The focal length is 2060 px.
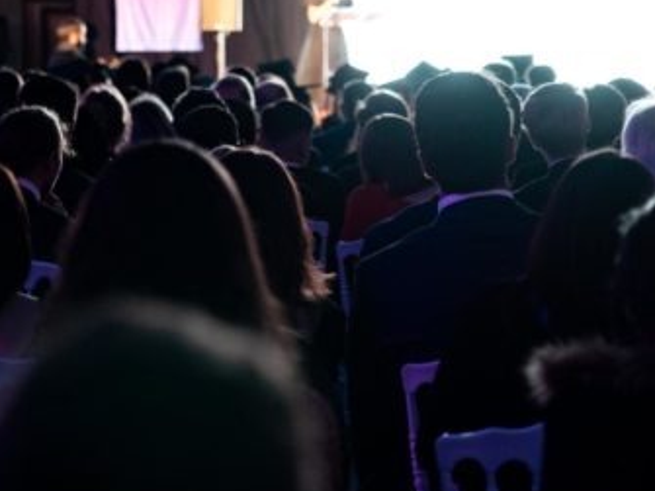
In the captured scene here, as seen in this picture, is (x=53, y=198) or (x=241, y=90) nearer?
(x=53, y=198)

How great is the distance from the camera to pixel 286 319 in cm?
407

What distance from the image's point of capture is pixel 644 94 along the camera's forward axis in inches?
348

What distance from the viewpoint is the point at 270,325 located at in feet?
9.81

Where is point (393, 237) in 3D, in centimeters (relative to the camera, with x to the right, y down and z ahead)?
(16, -2, 507)

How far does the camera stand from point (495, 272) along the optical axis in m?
4.18

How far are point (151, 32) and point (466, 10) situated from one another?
3110 millimetres

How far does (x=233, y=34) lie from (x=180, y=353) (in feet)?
60.3

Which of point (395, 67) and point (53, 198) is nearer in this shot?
point (53, 198)

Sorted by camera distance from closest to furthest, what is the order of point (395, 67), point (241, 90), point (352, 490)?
point (352, 490), point (241, 90), point (395, 67)

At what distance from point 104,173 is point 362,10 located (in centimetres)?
1506

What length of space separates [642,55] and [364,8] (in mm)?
2466

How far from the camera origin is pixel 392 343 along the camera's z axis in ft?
13.5

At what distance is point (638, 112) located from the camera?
5.53 meters

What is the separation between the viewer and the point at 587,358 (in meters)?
2.45

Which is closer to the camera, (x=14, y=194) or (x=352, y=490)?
(x=14, y=194)

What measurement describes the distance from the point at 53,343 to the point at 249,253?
1911mm

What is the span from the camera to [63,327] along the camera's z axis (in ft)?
3.68

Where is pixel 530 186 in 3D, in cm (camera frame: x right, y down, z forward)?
(55, -16, 551)

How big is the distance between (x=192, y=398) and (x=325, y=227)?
210 inches

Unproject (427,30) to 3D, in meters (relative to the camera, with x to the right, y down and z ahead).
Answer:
(0.86, -1.85, 17.65)

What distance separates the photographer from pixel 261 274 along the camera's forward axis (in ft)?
9.80

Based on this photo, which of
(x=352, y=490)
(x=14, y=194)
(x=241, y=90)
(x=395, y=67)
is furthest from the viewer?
(x=395, y=67)
